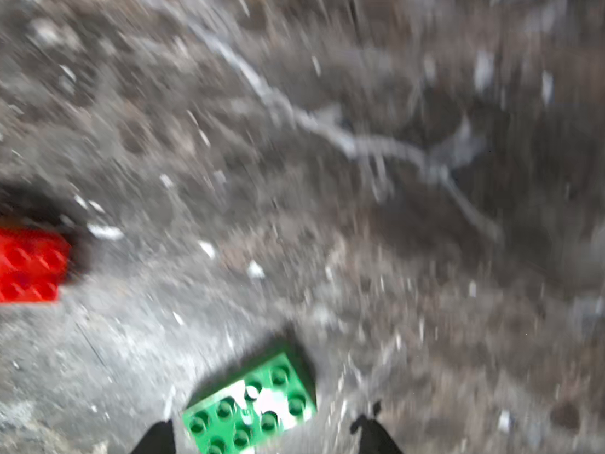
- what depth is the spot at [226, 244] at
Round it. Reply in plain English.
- 20 cm, roughly.
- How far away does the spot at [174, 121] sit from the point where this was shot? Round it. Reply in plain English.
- 19 cm from the camera.
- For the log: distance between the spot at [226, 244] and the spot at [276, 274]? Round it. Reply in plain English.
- About 3 cm, straight-line.
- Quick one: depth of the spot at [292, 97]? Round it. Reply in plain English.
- About 19 cm from the camera.
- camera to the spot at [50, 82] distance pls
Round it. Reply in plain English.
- Looks like 19 cm.
